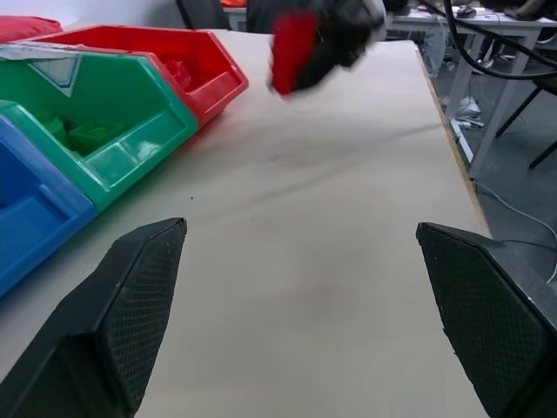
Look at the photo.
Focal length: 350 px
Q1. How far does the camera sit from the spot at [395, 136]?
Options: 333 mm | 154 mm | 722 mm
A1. 333 mm

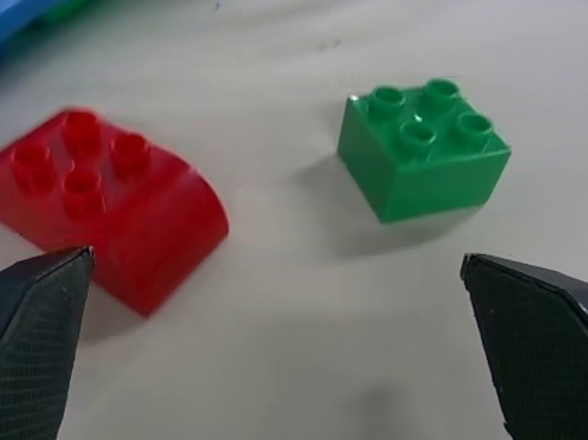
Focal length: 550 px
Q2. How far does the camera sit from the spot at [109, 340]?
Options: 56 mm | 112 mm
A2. 112 mm

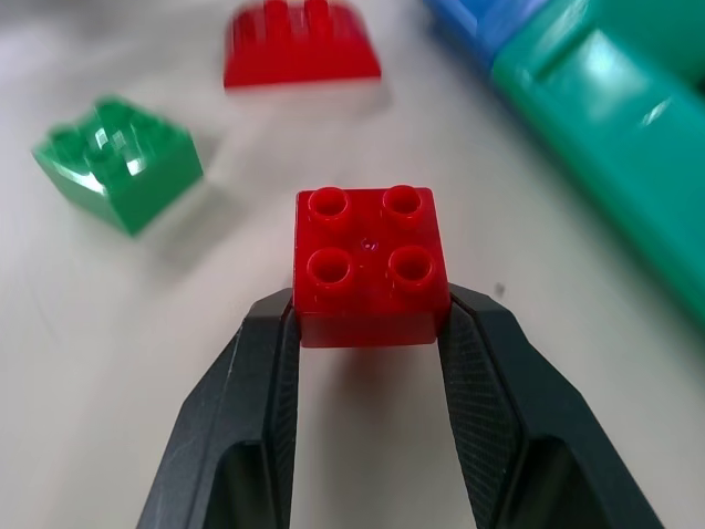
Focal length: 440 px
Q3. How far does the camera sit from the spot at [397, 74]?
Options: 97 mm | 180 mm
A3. 180 mm

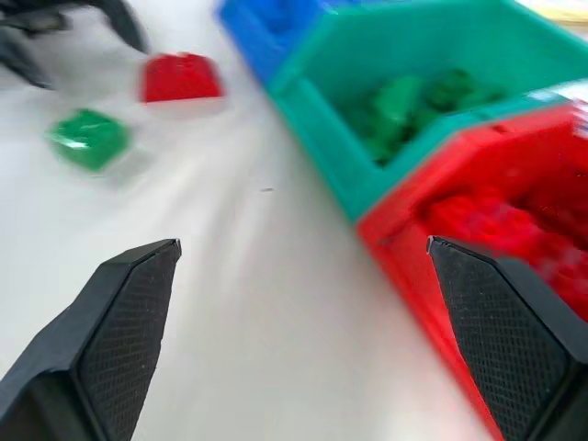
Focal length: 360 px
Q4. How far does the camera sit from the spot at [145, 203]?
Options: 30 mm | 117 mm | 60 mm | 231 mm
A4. 231 mm

